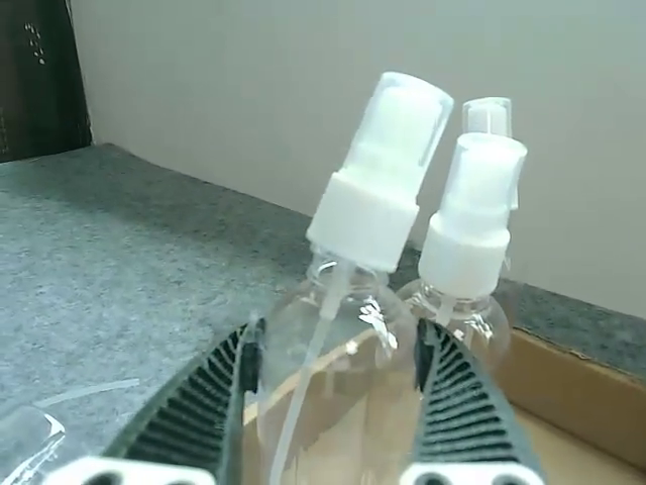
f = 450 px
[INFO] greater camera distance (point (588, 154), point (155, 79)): Point (155, 79)
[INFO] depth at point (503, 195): 11.0 cm
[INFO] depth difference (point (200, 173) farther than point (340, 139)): 11.9 cm
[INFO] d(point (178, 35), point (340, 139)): 21.3 cm
